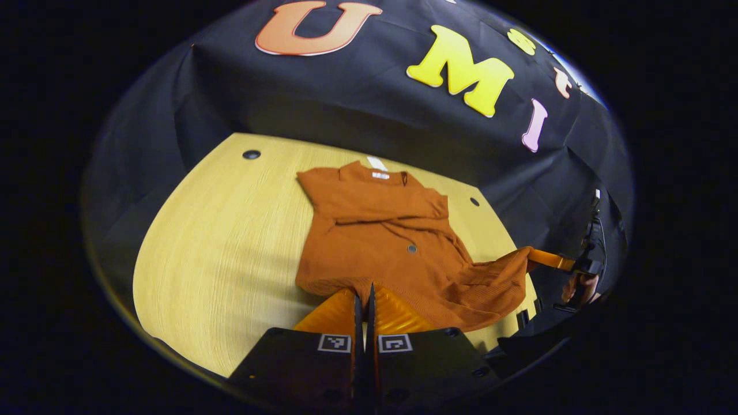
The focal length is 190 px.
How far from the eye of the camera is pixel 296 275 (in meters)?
0.228

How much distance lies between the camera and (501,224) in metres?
0.584

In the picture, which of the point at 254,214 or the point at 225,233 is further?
the point at 254,214

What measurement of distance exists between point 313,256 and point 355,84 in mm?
454

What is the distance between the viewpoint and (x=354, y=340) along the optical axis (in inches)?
2.59

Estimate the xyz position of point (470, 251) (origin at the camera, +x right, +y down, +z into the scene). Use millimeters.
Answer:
(253, 113, 394)

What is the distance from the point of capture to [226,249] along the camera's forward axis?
0.683ft

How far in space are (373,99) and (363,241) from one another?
0.403m

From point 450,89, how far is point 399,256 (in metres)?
0.519

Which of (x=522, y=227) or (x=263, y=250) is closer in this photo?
(x=263, y=250)

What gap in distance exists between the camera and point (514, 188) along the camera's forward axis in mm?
690

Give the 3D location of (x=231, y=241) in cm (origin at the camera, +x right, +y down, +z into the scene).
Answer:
(-20.9, 5.2, 22.2)

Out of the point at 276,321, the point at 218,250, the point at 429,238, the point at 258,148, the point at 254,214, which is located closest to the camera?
the point at 276,321

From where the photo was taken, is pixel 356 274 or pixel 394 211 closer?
pixel 356 274

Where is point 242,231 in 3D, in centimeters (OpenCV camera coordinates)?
(-19.9, 3.6, 24.2)

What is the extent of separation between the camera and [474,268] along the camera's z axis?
314mm

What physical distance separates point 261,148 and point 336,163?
231mm

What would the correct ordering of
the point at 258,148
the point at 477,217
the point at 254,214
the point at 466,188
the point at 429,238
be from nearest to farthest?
the point at 254,214 → the point at 429,238 → the point at 258,148 → the point at 477,217 → the point at 466,188

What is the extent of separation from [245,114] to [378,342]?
0.637 meters

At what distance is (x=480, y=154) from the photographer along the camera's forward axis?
578 millimetres

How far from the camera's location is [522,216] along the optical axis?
26.98 inches

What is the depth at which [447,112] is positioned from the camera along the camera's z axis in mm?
439

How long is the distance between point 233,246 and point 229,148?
37.2 centimetres
